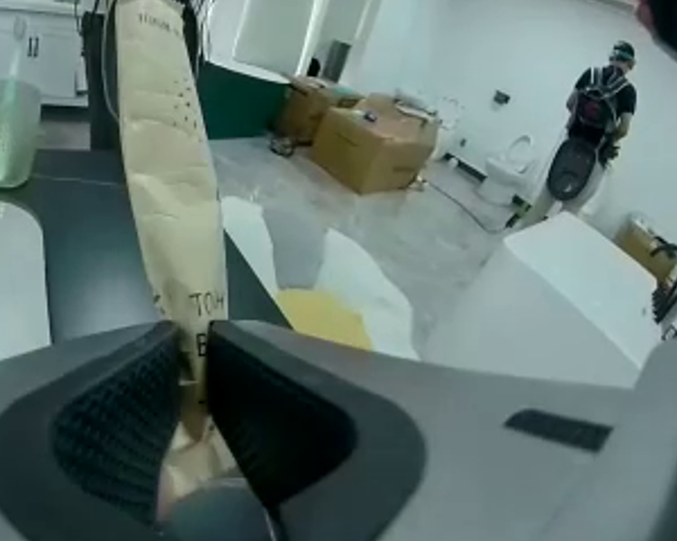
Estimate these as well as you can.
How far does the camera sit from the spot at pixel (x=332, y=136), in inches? 103.3 inches from the camera.
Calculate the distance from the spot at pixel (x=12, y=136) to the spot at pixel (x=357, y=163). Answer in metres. Close to 2.534 metres.
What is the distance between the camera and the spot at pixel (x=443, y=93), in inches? About 184.2 inches.
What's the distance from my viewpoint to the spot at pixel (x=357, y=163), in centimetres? That's 259.4 centimetres.
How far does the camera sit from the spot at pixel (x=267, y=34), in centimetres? Estimated at 271.0 centimetres.
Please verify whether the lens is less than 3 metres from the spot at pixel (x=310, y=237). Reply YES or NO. YES
